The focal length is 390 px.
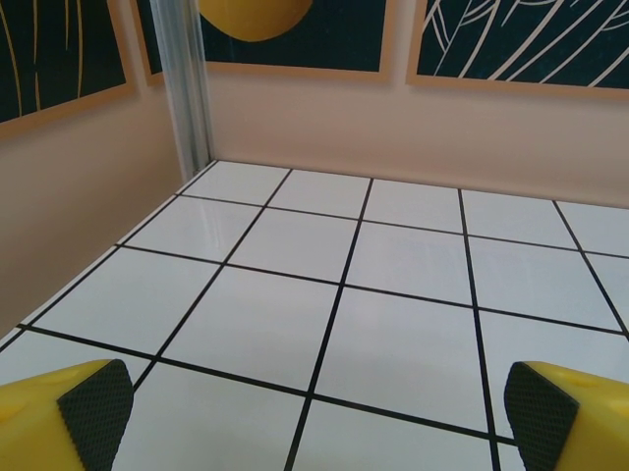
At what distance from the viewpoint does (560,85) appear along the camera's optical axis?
0.401m

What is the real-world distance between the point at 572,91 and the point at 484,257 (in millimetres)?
218

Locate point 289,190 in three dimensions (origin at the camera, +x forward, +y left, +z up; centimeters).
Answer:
(43.8, 2.6, 5.3)

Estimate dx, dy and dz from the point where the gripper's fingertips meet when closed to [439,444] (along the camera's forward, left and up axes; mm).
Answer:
(106, -65, -73)

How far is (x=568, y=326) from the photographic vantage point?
270mm

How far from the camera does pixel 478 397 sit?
22.3cm

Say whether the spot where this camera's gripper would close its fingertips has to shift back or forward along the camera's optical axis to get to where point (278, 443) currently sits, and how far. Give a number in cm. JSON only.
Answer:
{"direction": "forward", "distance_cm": 10.6}

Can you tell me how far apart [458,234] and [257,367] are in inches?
9.06

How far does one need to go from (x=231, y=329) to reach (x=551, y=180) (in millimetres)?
400

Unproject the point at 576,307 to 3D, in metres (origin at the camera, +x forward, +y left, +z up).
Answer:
(0.286, -0.196, -0.052)

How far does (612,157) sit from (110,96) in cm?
53.2

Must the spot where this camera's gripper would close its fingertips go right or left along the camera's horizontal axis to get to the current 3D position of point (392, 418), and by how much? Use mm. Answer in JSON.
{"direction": "right", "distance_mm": 42}

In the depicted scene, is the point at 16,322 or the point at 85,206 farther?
the point at 85,206

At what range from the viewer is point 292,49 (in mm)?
448

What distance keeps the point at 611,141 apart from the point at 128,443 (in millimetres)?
514

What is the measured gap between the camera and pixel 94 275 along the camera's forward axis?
31.0cm

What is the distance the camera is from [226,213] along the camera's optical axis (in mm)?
395

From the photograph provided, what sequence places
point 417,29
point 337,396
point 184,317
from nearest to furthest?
point 337,396
point 184,317
point 417,29

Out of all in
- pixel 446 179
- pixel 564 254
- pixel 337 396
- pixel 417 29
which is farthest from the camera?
pixel 446 179

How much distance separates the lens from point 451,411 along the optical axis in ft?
0.707

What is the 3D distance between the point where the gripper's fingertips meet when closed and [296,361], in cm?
15.6

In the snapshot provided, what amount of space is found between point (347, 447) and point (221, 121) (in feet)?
1.430

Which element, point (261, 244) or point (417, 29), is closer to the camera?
point (261, 244)

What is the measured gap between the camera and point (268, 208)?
403 mm

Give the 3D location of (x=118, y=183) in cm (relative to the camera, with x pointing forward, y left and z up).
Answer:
(39.4, 19.8, 5.6)

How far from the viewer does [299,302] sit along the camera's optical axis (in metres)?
0.288

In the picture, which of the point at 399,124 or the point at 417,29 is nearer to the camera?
the point at 417,29
